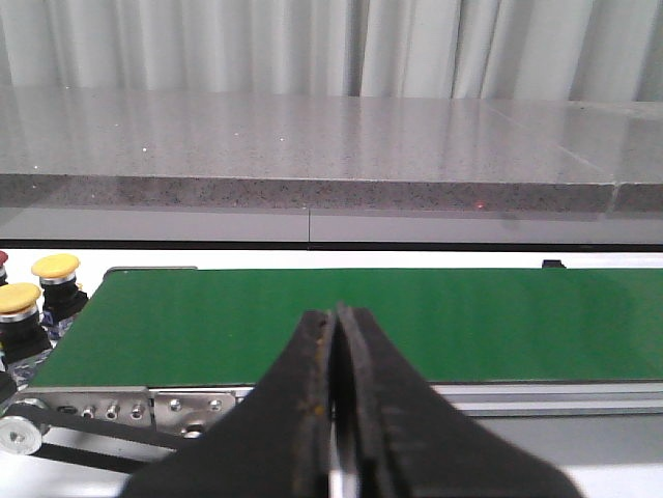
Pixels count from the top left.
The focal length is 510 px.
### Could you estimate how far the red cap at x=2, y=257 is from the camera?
Roughly 0.445 metres from the viewpoint.

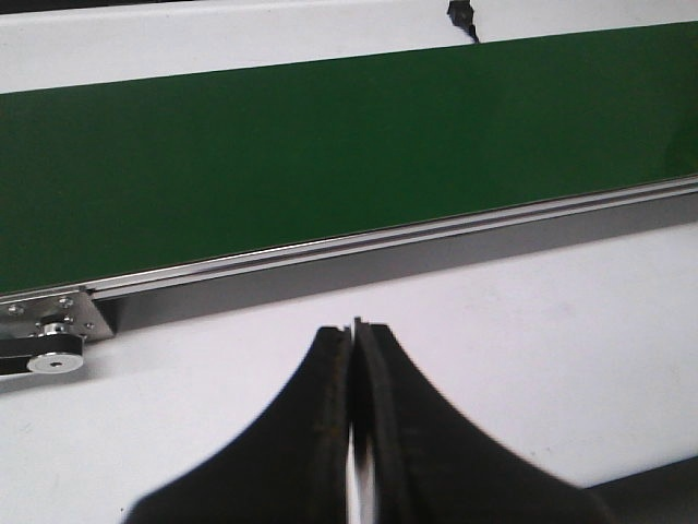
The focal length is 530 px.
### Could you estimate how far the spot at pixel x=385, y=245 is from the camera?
Roughly 0.338 metres from the viewpoint.

